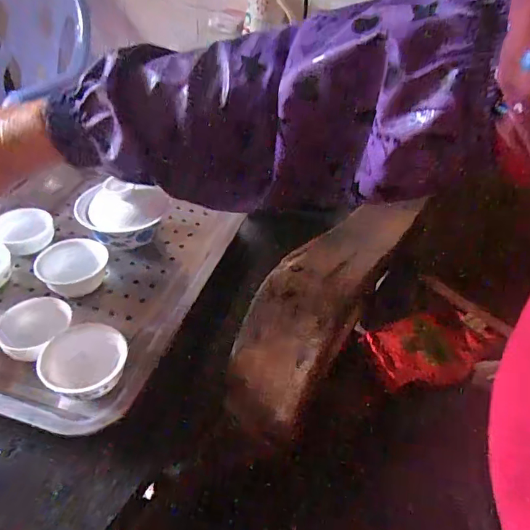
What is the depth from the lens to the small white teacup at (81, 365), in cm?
34.3
